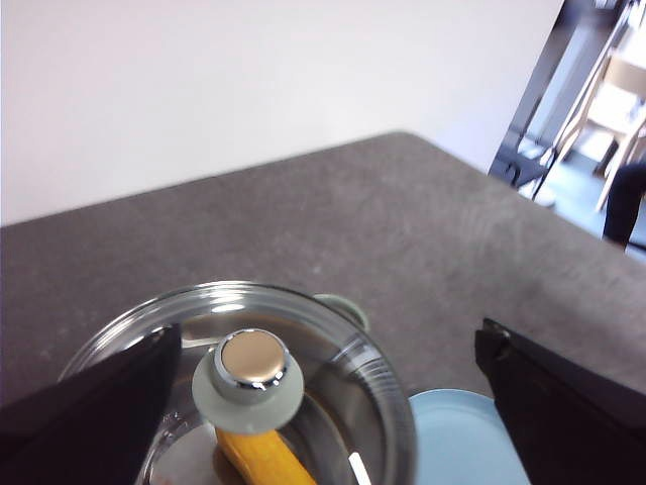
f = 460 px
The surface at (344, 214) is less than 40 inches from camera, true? yes
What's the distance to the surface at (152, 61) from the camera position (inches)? ~24.3 inches
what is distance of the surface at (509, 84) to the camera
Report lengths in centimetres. ~140.0 centimetres
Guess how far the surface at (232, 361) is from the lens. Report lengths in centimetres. ~28.2 centimetres
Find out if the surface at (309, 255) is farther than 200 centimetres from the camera no
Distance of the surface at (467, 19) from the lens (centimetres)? ~104.9 centimetres
